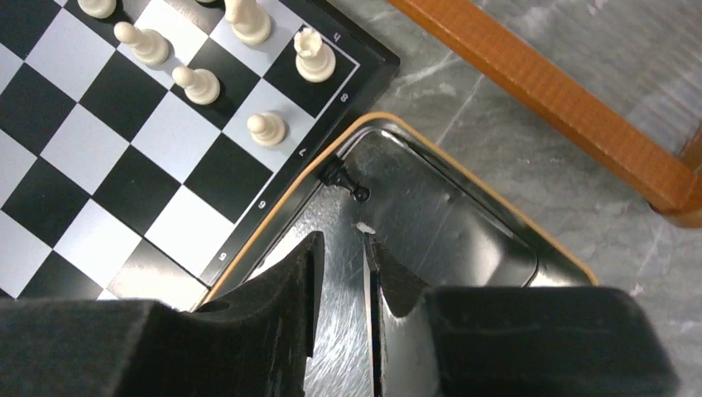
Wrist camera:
Measured along the approach axis, the fingertips are short of the board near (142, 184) by 0.032 metres.
Measured left/right from the fingertips, the shiny metal tray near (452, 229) sits 0.054 metres right.
The forward offset of the shiny metal tray from the gripper's fingertips along the gripper's axis is 0.023 metres.
Centering the tool tip on the board calls for a sideways translation of 0.097 metres left.
